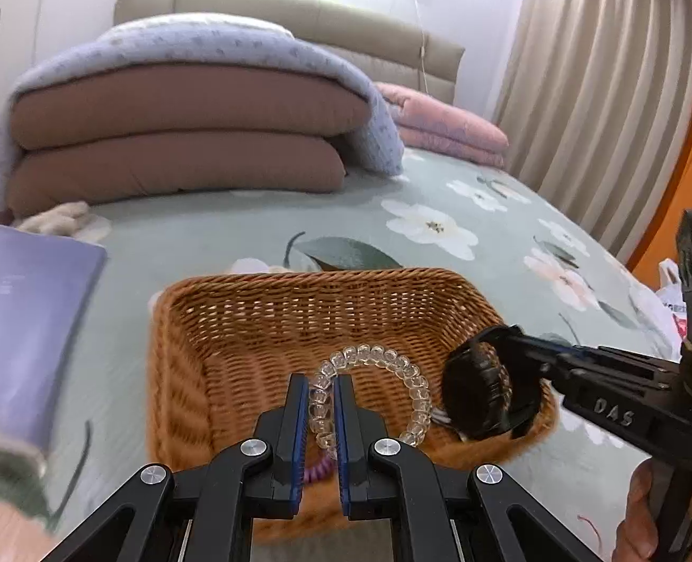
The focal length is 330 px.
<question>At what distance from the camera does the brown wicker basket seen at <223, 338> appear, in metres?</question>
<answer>Approx. 0.246 m</answer>
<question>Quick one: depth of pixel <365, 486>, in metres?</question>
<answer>Approx. 0.067 m</answer>
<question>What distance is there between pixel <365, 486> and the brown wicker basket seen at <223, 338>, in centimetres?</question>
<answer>Approx. 20.7 cm</answer>
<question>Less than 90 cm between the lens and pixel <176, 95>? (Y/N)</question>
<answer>Y</answer>
